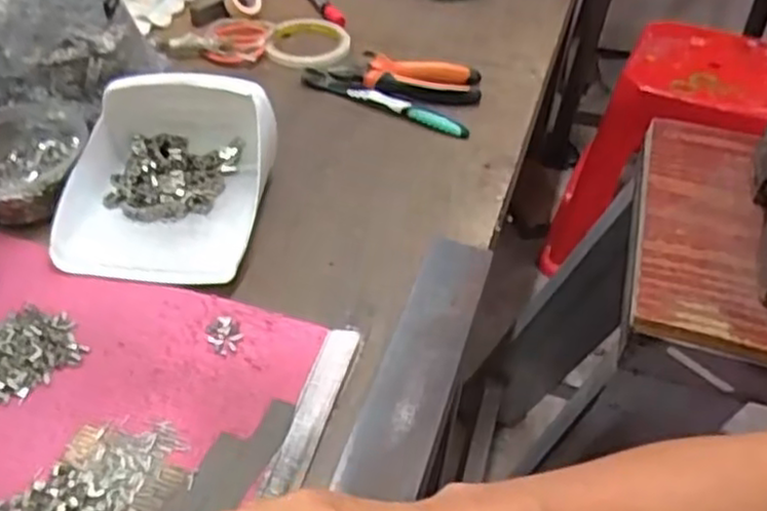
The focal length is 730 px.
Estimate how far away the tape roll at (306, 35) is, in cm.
82.6
